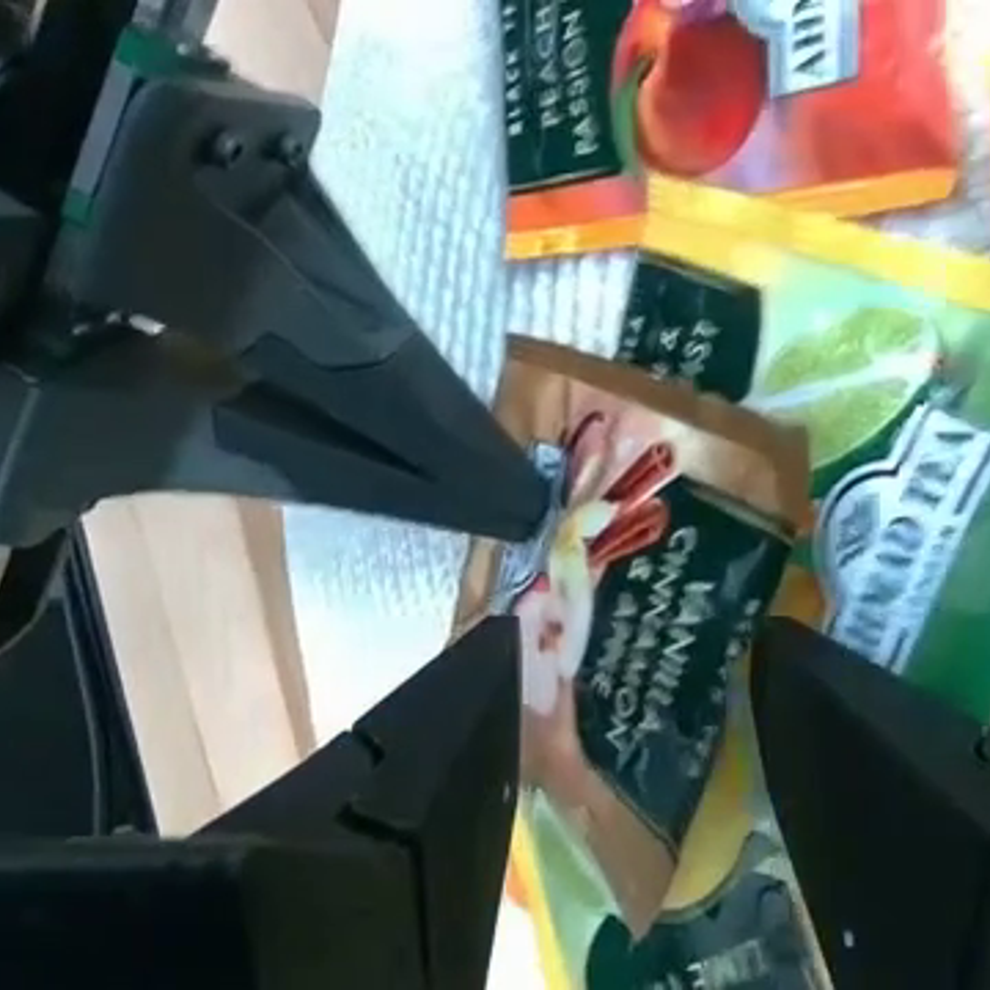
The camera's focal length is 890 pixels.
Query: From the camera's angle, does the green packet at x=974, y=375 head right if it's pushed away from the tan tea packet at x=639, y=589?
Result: yes
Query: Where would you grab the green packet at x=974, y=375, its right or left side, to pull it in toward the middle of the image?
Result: left
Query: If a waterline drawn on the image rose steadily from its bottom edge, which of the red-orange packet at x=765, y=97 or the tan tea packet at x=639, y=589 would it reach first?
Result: the tan tea packet
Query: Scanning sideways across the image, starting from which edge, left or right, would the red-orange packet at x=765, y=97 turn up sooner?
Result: right
